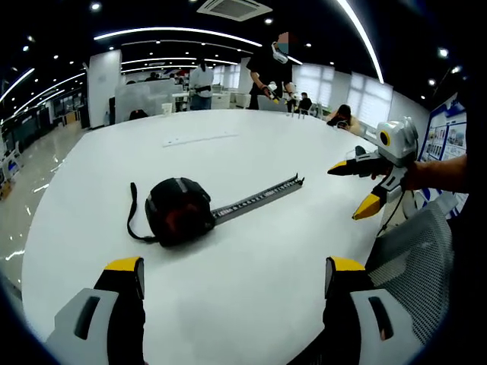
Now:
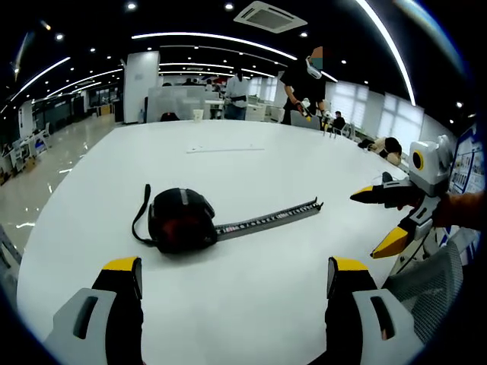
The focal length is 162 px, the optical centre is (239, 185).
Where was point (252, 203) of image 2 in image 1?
[237, 186]
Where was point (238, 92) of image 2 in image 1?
[202, 82]
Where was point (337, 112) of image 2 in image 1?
[303, 94]
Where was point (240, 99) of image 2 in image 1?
[205, 89]
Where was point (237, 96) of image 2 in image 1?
[202, 87]
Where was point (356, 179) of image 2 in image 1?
[330, 155]
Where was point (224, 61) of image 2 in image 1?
[186, 53]
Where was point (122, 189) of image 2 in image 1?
[107, 193]
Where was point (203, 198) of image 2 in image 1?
[198, 184]
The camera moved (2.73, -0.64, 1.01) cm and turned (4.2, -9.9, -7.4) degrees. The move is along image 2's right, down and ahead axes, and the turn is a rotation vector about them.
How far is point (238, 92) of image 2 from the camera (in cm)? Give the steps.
Match in image 1: (202, 82)
Lens distortion: too large to triangulate
Depth by eye ≈ 258.6 cm
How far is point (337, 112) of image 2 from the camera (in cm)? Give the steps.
Match in image 1: (303, 94)
Lens distortion: too large to triangulate
Depth by eye ≈ 421.3 cm
